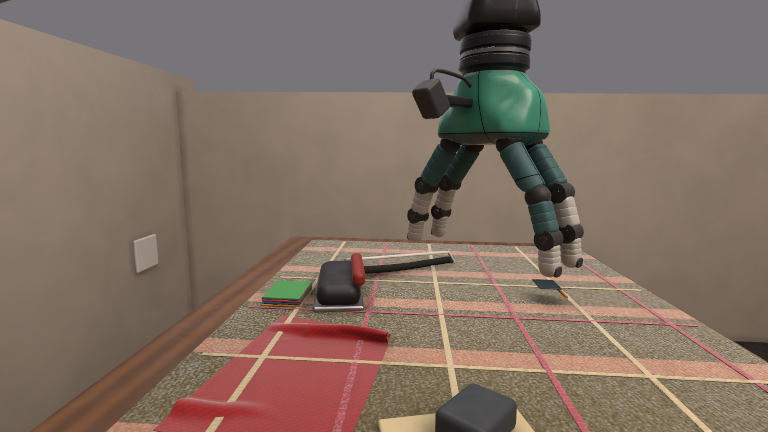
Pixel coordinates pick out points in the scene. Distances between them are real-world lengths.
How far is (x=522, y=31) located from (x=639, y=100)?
2258 mm

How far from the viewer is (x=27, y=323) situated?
1429mm

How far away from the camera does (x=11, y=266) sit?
136.6cm

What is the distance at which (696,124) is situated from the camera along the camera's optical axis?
6.960 feet

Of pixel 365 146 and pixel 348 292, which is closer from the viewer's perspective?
pixel 348 292

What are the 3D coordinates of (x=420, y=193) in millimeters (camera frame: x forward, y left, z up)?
(389, -36, 22)

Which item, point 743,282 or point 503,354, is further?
point 743,282

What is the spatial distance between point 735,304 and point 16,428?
11.383ft

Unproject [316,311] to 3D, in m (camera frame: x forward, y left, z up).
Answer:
(0.750, 0.129, -0.183)

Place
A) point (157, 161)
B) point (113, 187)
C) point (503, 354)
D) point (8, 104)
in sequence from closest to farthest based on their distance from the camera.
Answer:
point (503, 354) < point (8, 104) < point (113, 187) < point (157, 161)

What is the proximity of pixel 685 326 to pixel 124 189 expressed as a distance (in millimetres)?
2182

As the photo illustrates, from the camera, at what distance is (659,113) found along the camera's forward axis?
2125 mm

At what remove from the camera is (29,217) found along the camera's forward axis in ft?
4.679

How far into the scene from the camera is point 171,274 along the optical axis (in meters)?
2.290

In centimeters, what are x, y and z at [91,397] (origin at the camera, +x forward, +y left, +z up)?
(49.6, 37.0, -23.0)

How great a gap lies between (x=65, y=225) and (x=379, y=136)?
150.7 cm

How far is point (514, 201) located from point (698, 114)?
1.060 metres

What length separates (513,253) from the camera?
1.200 meters

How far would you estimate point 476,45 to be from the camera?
0.320m

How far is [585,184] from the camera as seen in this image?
2216 mm

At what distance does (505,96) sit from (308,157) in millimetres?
2072

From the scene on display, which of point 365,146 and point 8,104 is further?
point 365,146

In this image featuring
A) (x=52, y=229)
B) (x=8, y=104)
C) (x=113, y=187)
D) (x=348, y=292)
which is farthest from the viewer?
(x=113, y=187)
